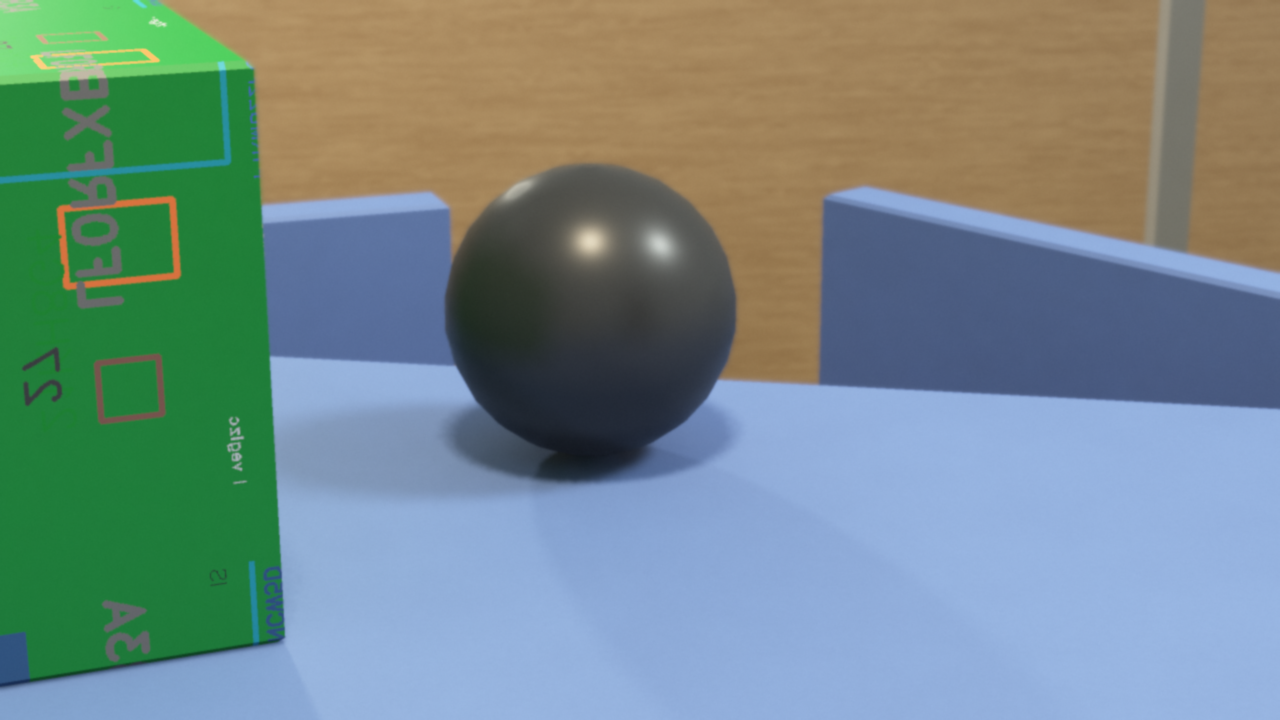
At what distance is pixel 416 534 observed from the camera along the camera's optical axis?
293mm

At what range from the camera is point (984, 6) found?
437.5cm

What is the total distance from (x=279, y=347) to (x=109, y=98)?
24.7 centimetres

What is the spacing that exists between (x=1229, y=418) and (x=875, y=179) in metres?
4.144

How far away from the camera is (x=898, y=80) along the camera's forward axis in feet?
14.416

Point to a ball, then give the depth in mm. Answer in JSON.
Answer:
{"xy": [590, 309], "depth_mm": 298}

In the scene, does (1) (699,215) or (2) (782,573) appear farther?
(1) (699,215)

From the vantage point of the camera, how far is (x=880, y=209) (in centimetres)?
47.9

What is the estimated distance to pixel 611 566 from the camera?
0.925 feet

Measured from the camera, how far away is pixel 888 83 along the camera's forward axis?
439.3 centimetres

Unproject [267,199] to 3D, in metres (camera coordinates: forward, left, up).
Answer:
(4.280, 0.731, 0.315)

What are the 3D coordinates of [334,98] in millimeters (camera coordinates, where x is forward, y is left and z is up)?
(4241, 594, 509)

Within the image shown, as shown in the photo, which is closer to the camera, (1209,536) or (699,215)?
(1209,536)

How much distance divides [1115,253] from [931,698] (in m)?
0.212

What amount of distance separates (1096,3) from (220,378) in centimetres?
433.2

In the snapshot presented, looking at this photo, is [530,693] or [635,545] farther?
[635,545]

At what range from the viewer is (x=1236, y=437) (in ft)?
1.083

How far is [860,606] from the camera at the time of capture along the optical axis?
26.9cm
